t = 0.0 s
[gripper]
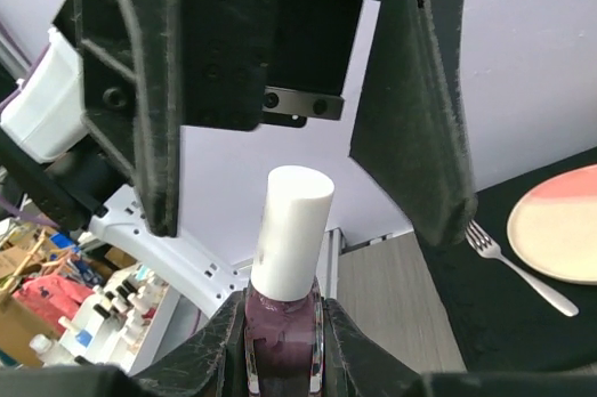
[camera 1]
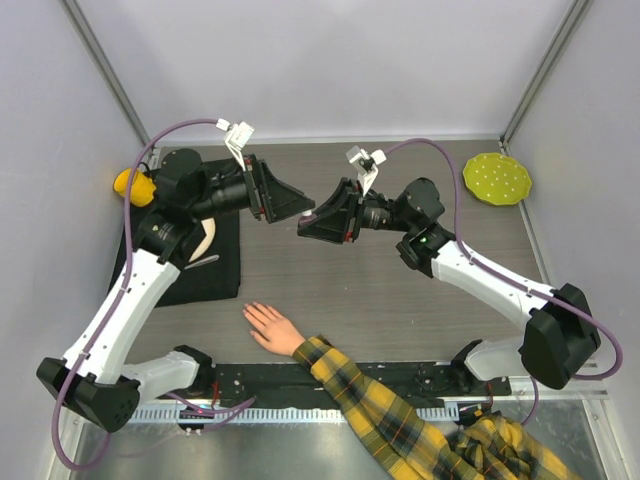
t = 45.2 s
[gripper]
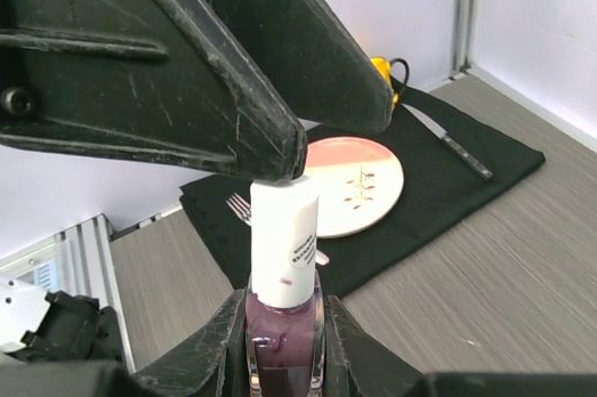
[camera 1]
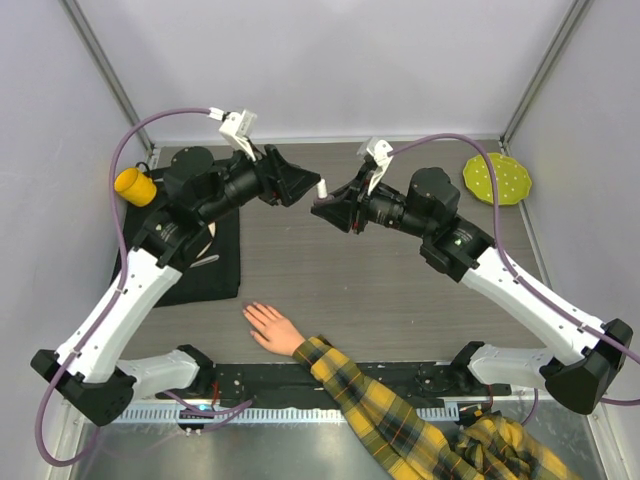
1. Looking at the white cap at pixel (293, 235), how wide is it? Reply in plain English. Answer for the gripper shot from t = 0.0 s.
The white cap at pixel (293, 235) is approximately 1.4 cm in width.
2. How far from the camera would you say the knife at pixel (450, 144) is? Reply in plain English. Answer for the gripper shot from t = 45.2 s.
The camera is separated from the knife at pixel (450, 144) by 68.0 cm.
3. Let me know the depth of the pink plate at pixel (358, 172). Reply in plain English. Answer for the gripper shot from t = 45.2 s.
The pink plate at pixel (358, 172) lies at roughly 68.6 cm from the camera.
